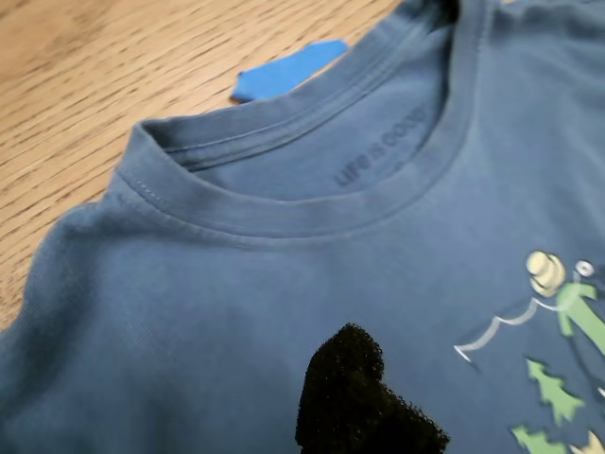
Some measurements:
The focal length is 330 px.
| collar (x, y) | (285, 203) |
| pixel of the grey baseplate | not in this picture |
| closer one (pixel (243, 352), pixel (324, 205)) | pixel (243, 352) |
